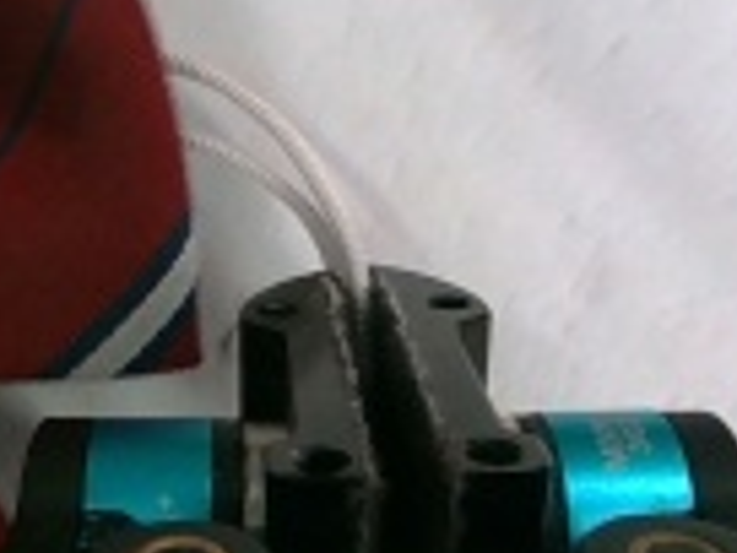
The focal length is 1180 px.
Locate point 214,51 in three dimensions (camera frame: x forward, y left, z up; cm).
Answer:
(12.3, 1.6, 2.3)

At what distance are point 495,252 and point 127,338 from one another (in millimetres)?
41

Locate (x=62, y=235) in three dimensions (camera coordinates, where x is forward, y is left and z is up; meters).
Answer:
(0.100, 0.027, 0.004)

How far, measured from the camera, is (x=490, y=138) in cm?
12.6

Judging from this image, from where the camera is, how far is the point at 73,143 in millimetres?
98

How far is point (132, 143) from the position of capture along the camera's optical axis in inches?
3.89

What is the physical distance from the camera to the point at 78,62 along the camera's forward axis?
96 mm

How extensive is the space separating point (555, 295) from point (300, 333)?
0.040 m

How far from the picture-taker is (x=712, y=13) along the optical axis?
13.0 cm

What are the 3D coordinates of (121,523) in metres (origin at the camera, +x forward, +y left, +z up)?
(0.082, 0.018, -0.018)

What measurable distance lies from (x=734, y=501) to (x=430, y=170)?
5.3 cm

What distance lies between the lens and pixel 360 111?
0.408 ft

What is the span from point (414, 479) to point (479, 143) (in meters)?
0.050

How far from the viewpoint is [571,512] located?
82mm

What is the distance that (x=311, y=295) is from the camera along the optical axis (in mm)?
99

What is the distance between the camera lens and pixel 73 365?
0.338 ft

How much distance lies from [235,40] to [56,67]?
0.031 metres
